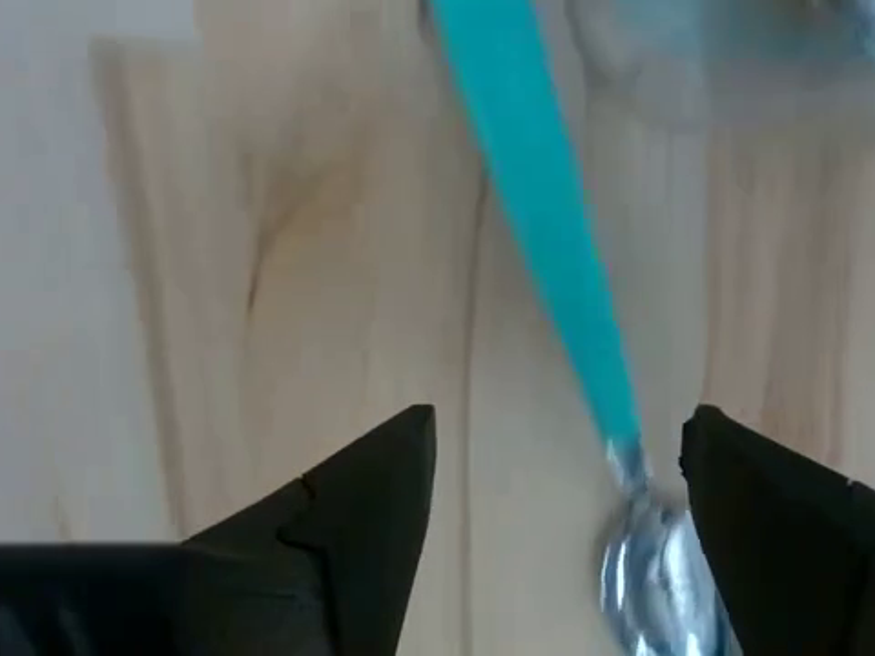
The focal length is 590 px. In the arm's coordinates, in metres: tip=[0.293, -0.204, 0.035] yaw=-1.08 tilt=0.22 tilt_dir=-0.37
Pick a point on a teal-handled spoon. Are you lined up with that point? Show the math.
Teal-handled spoon: pixel (551, 274)
Spot straight below the gripper: (517, 373)
Offset right in the image ≈ 0.008 m
Offset up in the image ≈ 0.025 m
Image right, in the arm's axes = (cos(yaw), sin(yaw)) = (cos(-1.08), sin(-1.08)) = (0.471, -0.882)
Image up, in the arm's axes = (-sin(yaw), cos(yaw)) = (0.882, 0.471)
Move = offset right · image right + offset up · image up = 0.008 · (0.471, -0.882) + 0.025 · (0.882, 0.471) = (0.026, 0.005) m
Target = tip + move = (0.293, -0.204) + (0.026, 0.005) = (0.319, -0.199) m
Distance to move = √(0.026² + 0.005²) = 0.026 m
Lined up (within 0.02 m)? 0.026 ≥ 0.02, so no
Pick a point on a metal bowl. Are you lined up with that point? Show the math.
Metal bowl: pixel (651, 565)
Spot straight below the gripper: (517, 373)
Offset right in the image ≈ 0.034 m
Offset up in the image ≈ -0.049 m
Image right, in the arm's axes = (cos(yaw), sin(yaw)) = (cos(-1.08), sin(-1.08)) = (0.471, -0.882)
Image up, in the arm's axes = (-sin(yaw), cos(yaw)) = (0.882, 0.471)
Move = offset right · image right + offset up · image up = 0.034 · (0.471, -0.882) + (-0.049) · (0.882, 0.471) = (-0.027, -0.053) m
Target = tip + move = (0.293, -0.204) + (-0.027, -0.053) = (0.266, -0.257) m
Distance to move = √((-0.027)² + (-0.053)²) = 0.059 m
Lined up (within 0.02 m)? 0.059 ≥ 0.02, so no
